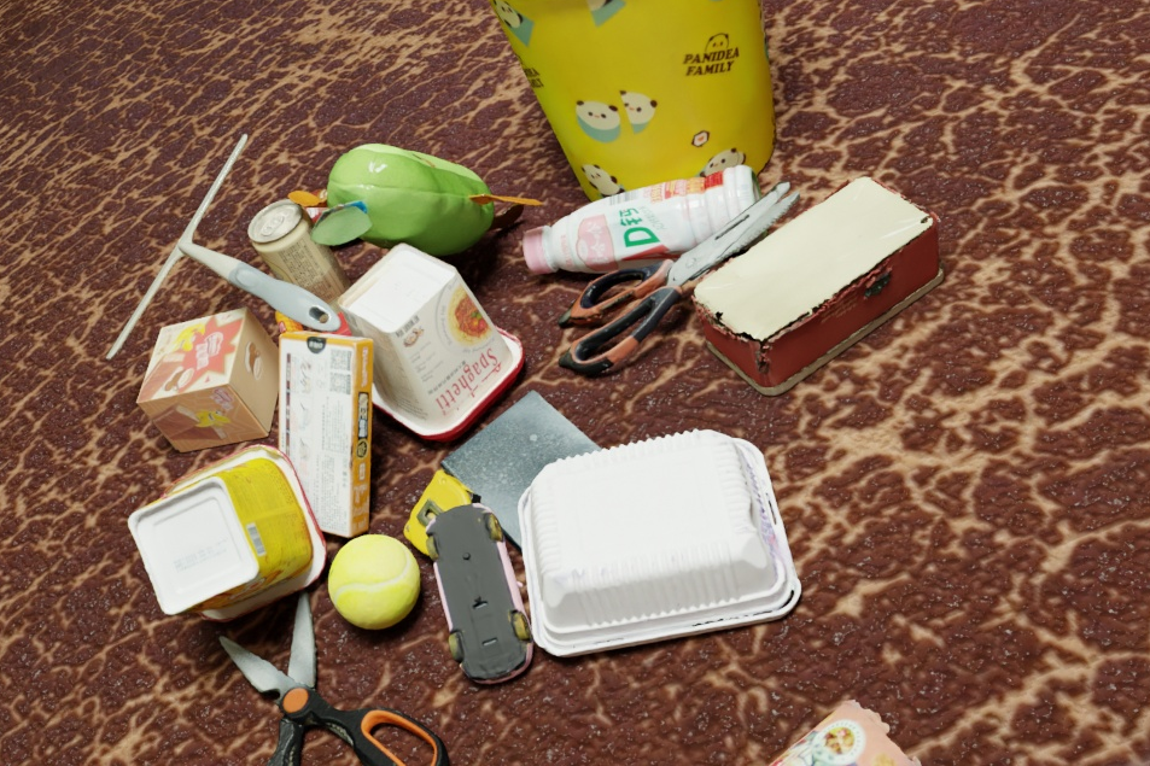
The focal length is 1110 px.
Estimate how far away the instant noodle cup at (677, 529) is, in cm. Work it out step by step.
Endpoints: (524, 566), (782, 518)
Actual span ≈ 17.2 cm
Apparent span = √((782 − 524)² + (566 − 518)²) = 262 px
Depth = focal length × actual span ÷ apparent span = 1110 × 17.2 ÷ 262 = 72.9 cm
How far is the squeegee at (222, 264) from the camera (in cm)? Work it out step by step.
Endpoints: (119, 333), (350, 331)
Actual span ≈ 19.7 cm
Apparent span = √((350 − 119)² + (333 − 331)²) = 231 px
Depth = focal length × actual span ÷ apparent span = 1110 × 19.7 ÷ 231 = 94.7 cm
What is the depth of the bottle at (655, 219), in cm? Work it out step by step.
Endpoints: (523, 251), (759, 197)
Actual span ≈ 20.3 cm
Apparent span = √((759 − 523)² + (251 − 197)²) = 242 px
Depth = focal length × actual span ÷ apparent span = 1110 × 20.3 ÷ 242 = 93.1 cm
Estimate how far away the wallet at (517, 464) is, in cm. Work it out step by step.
Endpoints: (559, 412), (481, 502)
Actual span ≈ 9.0 cm
Apparent span = √((559 − 481)² + (502 − 412)²) = 119 px
Depth = focal length × actual span ÷ apparent span = 1110 × 9.0 ÷ 119 = 83.9 cm
